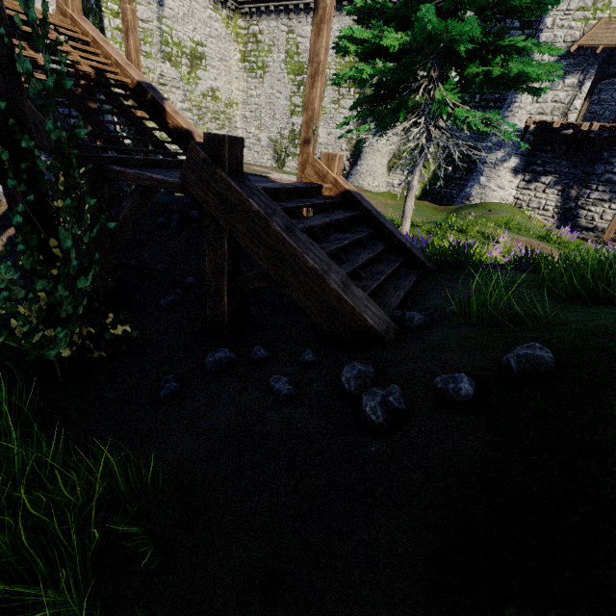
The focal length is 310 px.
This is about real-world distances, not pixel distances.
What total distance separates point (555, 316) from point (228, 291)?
11.7ft

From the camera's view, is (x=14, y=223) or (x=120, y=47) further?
(x=120, y=47)

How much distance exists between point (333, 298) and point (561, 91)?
24794 mm

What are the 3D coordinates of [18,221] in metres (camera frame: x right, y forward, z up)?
(-2.62, 2.79, 0.78)

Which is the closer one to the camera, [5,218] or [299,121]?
[5,218]

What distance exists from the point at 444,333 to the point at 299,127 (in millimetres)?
32060

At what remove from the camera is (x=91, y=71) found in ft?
22.1

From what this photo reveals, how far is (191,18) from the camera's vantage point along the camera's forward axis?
82.5 ft

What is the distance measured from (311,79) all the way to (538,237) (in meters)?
13.1

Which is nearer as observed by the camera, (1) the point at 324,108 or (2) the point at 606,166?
(2) the point at 606,166

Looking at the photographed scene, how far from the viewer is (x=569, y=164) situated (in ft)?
64.4

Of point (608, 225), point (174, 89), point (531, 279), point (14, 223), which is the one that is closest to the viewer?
point (14, 223)

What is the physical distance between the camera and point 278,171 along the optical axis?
2808 centimetres

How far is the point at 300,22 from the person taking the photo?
26547 millimetres

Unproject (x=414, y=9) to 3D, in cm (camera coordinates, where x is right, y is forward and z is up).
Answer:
(264, 765, 742)

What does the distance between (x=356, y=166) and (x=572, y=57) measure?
14.8 meters

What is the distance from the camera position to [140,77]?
24.5 feet

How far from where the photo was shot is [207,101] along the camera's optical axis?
28.8m

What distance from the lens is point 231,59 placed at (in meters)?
29.7

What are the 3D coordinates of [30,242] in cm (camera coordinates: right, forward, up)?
(-265, 294, 63)

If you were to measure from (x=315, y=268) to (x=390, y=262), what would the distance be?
94.1 inches

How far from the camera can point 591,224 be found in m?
19.3

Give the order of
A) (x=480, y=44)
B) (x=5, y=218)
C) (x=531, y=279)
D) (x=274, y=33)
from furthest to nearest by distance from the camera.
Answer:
(x=274, y=33) → (x=5, y=218) → (x=480, y=44) → (x=531, y=279)
